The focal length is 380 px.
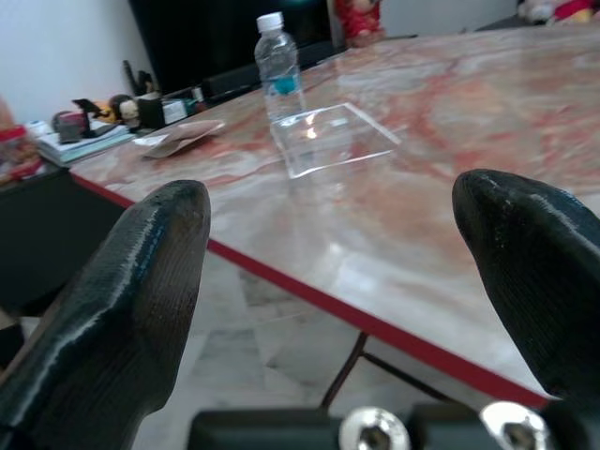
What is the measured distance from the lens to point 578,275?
0.058 metres

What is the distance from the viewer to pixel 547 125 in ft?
1.131

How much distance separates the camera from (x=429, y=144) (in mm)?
356

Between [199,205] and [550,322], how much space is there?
0.243 feet

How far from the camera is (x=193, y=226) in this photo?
83mm

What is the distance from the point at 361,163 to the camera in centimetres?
35.1

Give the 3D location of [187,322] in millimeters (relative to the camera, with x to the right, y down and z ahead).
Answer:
(-24, 21, 79)

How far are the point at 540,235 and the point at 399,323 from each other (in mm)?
130

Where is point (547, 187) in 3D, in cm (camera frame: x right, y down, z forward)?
(4.9, -0.8, 7.5)

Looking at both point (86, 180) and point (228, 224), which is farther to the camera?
point (86, 180)

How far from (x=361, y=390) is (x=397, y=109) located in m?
0.708

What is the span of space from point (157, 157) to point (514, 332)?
1.669 feet

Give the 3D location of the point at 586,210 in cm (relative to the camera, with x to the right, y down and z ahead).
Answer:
(5.1, -0.3, 6.6)

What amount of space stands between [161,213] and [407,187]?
0.255 meters

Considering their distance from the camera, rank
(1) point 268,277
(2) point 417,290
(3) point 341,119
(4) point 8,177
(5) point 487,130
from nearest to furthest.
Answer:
(2) point 417,290, (1) point 268,277, (5) point 487,130, (3) point 341,119, (4) point 8,177

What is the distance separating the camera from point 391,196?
291 millimetres

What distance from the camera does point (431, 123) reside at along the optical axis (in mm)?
402

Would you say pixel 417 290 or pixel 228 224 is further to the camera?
pixel 228 224

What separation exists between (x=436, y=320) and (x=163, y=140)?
43.5 centimetres

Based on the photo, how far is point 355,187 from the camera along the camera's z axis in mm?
315

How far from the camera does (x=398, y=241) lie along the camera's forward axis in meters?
0.241

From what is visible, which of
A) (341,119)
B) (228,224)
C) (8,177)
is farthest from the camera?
(8,177)
